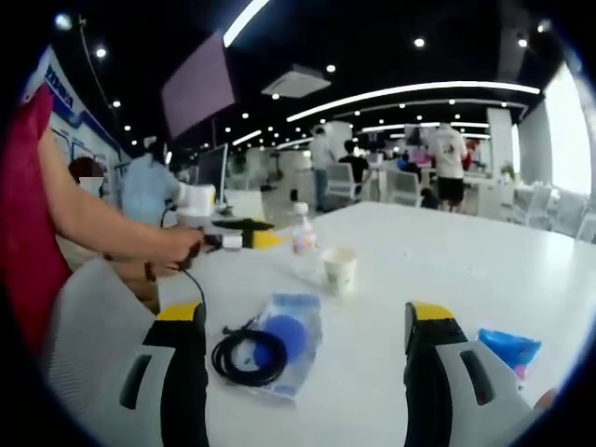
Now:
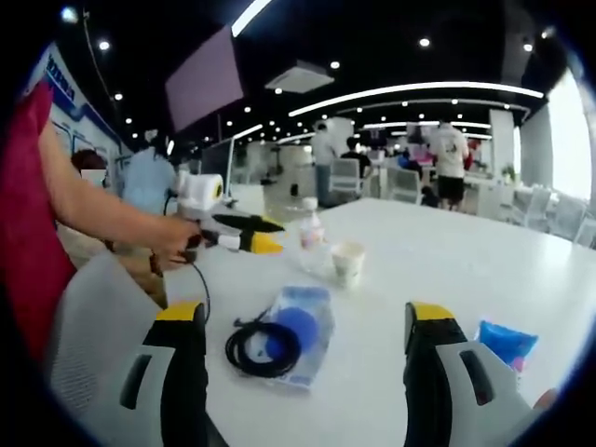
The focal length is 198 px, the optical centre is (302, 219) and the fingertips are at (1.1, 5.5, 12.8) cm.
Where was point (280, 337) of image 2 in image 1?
[268, 345]
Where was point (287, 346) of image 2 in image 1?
[274, 355]
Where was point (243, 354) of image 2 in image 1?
[229, 363]
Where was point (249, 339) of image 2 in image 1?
[236, 347]
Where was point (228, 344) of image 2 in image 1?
[215, 352]
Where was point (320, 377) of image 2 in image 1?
[305, 387]
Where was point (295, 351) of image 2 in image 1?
[282, 360]
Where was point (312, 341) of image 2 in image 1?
[300, 350]
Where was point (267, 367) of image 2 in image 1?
[253, 376]
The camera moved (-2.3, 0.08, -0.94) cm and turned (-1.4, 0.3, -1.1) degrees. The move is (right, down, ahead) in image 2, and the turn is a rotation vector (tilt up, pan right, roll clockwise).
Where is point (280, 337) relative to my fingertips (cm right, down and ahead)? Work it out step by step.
Same point in image 1: (268, 345)
Lens distortion: too large to triangulate
Estimated depth ≈ 26.7 cm
Right of the camera ≈ -3.4 cm
Down from the camera ≈ 18.4 cm
Offset = (right, down, depth) - fingertips = (-3.4, 18.4, 26.7) - (1.1, 5.5, 12.8) = (-4.5, 12.9, 13.9) cm
If I closed now, would that point be between the fingertips? no
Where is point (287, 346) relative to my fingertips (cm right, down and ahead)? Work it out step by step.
Same point in image 1: (274, 355)
Lens distortion: too large to triangulate
Estimated depth ≈ 24.8 cm
Right of the camera ≈ -2.2 cm
Down from the camera ≈ 18.8 cm
Offset = (right, down, depth) - fingertips = (-2.2, 18.8, 24.8) - (1.1, 5.5, 12.8) = (-3.3, 13.3, 12.0) cm
If I closed now, would that point be between the fingertips? no
